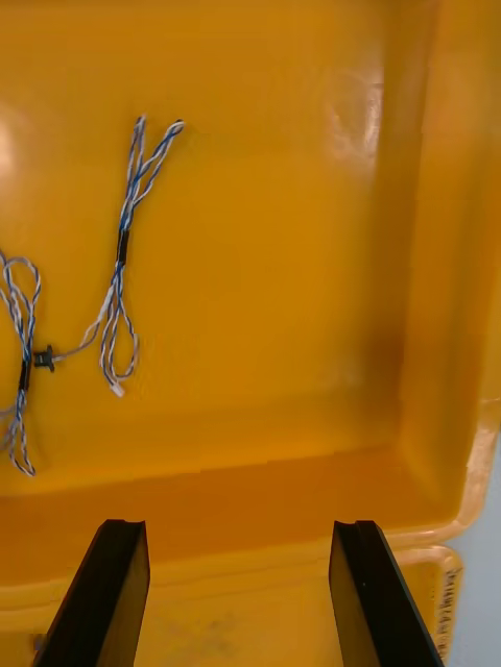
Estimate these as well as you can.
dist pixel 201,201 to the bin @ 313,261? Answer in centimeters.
My estimate is 7.1 cm.
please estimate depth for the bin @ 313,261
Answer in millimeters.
I'd estimate 238 mm.
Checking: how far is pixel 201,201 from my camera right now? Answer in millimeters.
Around 219 mm.
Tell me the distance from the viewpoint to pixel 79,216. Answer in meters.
It's about 0.213 m away.
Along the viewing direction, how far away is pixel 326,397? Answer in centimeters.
27.1 cm or so.
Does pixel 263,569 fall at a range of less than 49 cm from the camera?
Yes.
